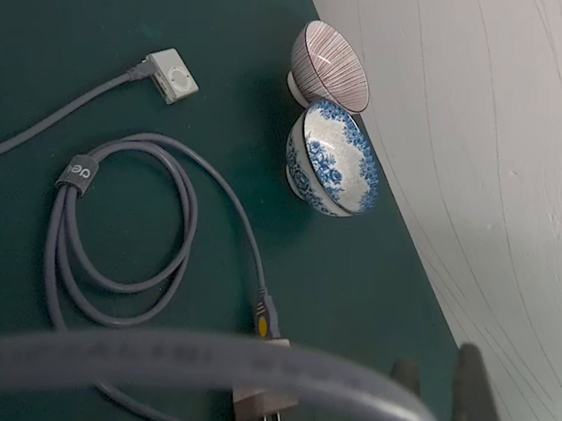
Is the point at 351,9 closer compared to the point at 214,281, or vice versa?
the point at 214,281

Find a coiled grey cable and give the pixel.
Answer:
(124, 222)

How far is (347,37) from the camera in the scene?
28.73 inches

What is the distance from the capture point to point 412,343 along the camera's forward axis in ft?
1.890

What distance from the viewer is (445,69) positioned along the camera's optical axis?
63.9cm

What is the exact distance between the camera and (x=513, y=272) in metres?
0.629

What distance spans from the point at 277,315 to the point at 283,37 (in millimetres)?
320

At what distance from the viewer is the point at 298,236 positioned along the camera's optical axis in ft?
1.632

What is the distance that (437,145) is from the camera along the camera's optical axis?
0.666 metres

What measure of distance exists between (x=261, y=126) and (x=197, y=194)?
0.386 feet

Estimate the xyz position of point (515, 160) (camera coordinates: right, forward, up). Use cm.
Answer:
(31.0, 60.1, 5.9)

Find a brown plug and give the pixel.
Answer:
(252, 401)

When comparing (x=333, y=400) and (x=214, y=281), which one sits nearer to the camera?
(x=333, y=400)

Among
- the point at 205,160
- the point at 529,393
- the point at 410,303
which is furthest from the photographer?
the point at 529,393

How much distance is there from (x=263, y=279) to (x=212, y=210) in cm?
6.7

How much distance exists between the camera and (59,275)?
0.338m

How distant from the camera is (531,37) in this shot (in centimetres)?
56.0

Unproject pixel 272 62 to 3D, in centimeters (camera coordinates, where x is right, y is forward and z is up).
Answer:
(-0.9, 56.6, 16.0)

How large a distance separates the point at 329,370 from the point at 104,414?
0.287m
